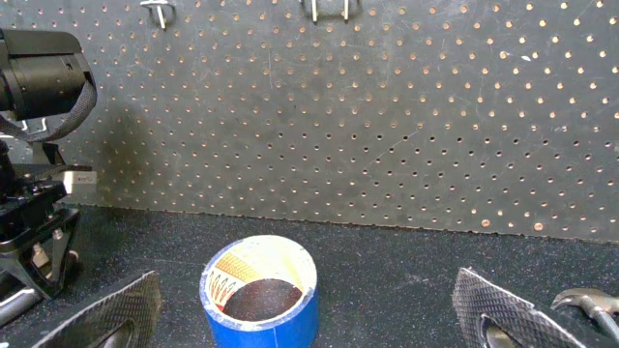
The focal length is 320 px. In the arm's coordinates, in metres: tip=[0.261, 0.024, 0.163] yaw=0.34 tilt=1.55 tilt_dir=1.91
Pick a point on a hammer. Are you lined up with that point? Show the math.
Hammer: pixel (590, 304)
Spot straight below the gripper: below the image
Error right in the image ≈ 0.208 m
Error up in the image ≈ 0.092 m
Image right, in the arm's axes = (cos(yaw), sin(yaw)) = (cos(0.34), sin(0.34)) = (0.943, 0.333)
Image up, in the arm's axes = (-sin(yaw), cos(yaw)) = (-0.333, 0.943)
Move = error right × image right + error up × image up = 0.208 × (0.943, 0.333) + 0.092 × (-0.333, 0.943) = (0.166, 0.156) m
New position = tip + move = (0.261, 0.024) + (0.166, 0.156) = (0.427, 0.180) m
Distance to move = √(0.166² + 0.156²) = 0.228 m
Lined up (within 0.02 m)? 0.228 ≥ 0.02, so no
